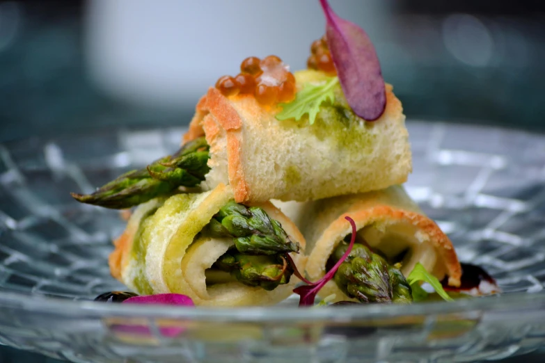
Tell me the distance between the camera and the salmon roe cluster @ <261, 81>. About 33.4 centimeters.
Figure out the length of the salmon roe cluster @ <261, 81>. About 2.5 centimeters.
How much jaw opening does the rolled pastry @ <301, 147> require? About 4.1 centimeters.
How long is it, the rolled pastry @ <301, 147>? About 7.2 centimeters.
